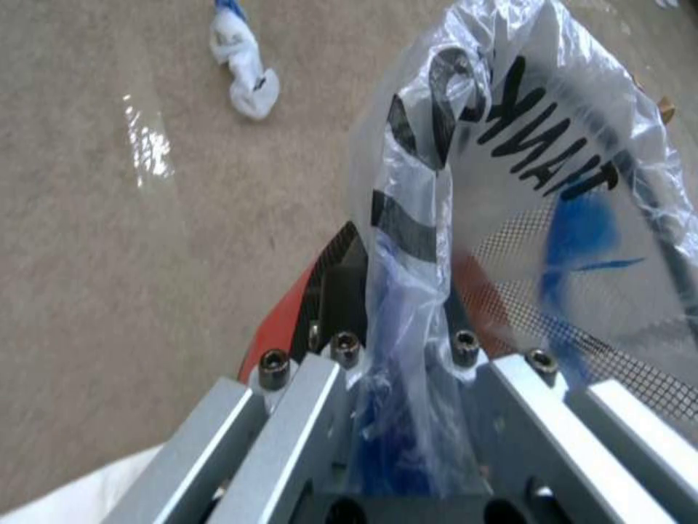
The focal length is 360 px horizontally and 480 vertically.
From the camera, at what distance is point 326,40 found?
0.66 m

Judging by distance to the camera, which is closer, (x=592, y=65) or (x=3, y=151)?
(x=592, y=65)

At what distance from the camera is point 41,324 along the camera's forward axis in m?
0.35

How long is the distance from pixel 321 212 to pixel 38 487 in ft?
1.23

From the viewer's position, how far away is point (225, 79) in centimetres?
54.0

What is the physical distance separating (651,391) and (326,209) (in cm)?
40.9

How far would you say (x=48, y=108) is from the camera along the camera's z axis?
424mm

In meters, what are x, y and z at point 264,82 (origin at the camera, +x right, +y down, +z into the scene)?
(-0.124, -0.193, 0.513)

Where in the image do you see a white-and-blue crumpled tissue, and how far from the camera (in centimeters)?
(243, 65), 50.5 centimeters

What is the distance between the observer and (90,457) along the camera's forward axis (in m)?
0.33

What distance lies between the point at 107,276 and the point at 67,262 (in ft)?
0.13

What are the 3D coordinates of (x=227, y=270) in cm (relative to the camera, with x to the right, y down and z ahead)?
(-15.2, 0.9, 44.0)

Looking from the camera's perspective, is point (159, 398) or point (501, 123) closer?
point (501, 123)

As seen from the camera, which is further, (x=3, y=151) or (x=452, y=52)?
(x=3, y=151)

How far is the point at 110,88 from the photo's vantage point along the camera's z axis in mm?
463

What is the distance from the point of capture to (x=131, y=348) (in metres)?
0.37

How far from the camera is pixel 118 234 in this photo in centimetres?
40.5

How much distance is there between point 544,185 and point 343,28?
0.62 meters
